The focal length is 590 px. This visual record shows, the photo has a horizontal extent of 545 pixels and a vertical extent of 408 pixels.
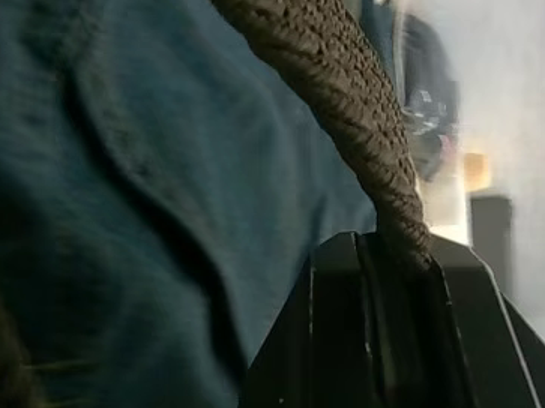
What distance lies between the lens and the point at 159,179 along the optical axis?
179 mm

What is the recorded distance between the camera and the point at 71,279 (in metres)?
0.143

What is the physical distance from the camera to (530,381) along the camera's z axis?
2.27 inches

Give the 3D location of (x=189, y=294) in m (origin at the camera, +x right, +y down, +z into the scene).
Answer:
(-0.024, 0.027, 0.178)

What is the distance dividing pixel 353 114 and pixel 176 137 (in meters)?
0.136

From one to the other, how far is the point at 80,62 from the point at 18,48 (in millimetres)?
15

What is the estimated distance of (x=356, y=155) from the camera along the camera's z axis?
2.57 inches

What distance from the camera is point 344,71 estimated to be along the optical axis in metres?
0.064

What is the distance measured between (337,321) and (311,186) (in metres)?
0.234

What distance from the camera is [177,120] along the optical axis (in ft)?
0.646

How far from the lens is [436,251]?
0.243 ft

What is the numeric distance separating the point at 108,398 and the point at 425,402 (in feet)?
0.349

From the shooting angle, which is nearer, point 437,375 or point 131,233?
point 437,375

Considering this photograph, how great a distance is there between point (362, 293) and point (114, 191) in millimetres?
110

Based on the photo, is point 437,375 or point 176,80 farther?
point 176,80

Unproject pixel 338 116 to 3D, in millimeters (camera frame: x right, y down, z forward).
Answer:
(7, -9, 63)

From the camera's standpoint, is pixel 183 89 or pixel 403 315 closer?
pixel 403 315

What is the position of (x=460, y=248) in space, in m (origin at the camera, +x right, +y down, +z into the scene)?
(0.025, 0.006, 0.075)

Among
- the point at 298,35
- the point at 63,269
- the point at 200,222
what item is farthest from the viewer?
the point at 200,222

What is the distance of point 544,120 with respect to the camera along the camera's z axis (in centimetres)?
82.1

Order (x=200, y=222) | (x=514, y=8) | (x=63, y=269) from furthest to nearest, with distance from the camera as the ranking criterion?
(x=514, y=8) → (x=200, y=222) → (x=63, y=269)

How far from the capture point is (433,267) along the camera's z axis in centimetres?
7.2
